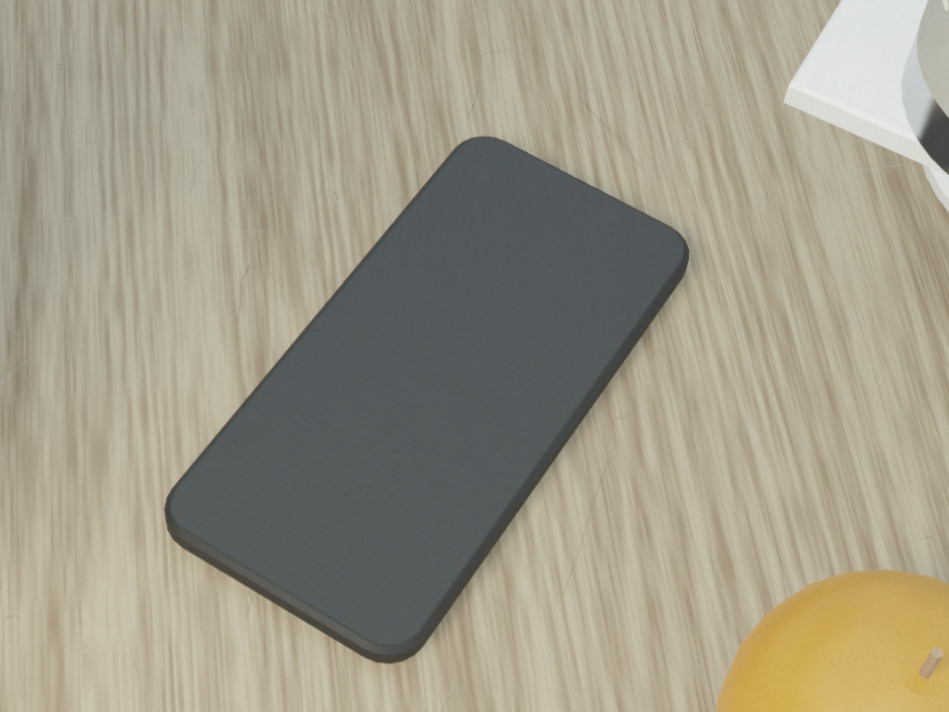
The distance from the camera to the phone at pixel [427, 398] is 53.5 cm.
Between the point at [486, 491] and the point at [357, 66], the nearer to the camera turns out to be the point at [486, 491].
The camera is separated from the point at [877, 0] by 49.2 cm.
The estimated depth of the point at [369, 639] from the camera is 49.4 cm.
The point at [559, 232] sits 56.9 cm from the camera.
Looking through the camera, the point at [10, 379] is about 53.9 cm away.
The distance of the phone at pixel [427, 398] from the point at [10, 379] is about 11.4 cm.
